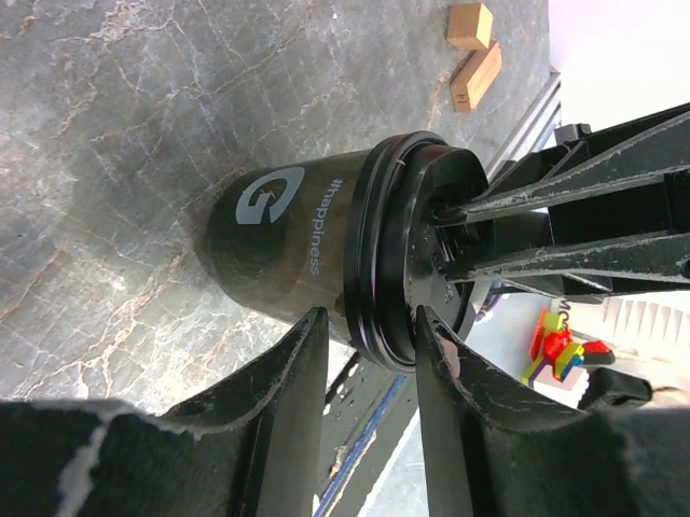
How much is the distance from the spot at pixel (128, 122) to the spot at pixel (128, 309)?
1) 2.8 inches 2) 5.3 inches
1
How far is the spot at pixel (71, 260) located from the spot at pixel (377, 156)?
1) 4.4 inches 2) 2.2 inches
1
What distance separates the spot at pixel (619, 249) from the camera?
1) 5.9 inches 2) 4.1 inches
1
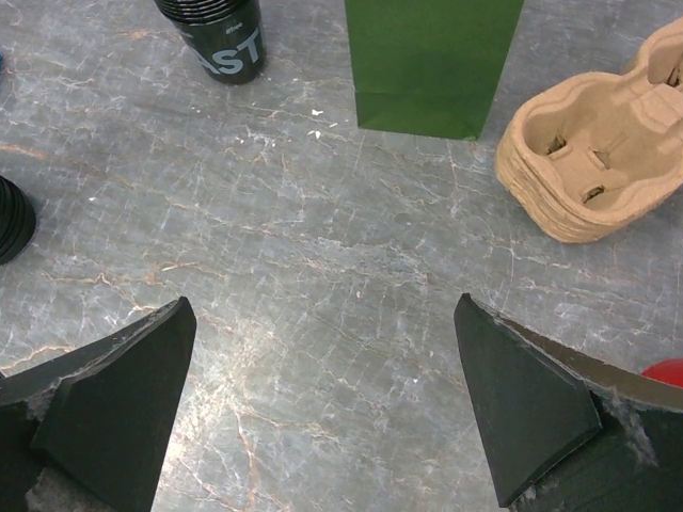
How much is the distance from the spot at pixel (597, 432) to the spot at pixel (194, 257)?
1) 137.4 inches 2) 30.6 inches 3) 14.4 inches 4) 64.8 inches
3
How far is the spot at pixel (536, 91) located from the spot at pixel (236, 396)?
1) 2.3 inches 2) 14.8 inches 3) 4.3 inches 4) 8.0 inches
2
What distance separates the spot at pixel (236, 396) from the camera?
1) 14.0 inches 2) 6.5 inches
1
